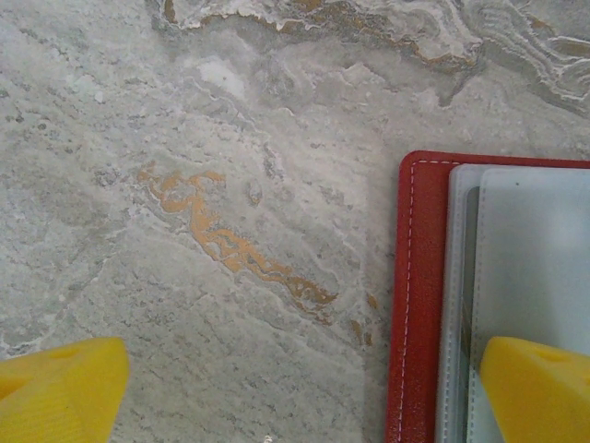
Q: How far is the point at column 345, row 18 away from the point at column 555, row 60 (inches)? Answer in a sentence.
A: The distance is about 2.5 inches.
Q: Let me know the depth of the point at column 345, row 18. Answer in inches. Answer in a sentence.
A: It's about 4.4 inches away.
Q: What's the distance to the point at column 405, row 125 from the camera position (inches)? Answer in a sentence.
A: It's roughly 4.3 inches from the lens.
